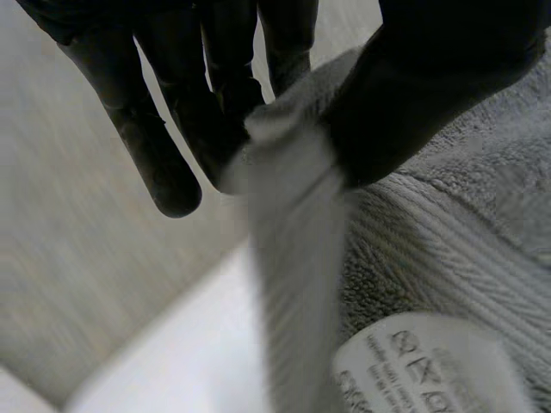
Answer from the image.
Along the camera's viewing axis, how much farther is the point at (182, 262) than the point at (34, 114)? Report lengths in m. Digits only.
0.098
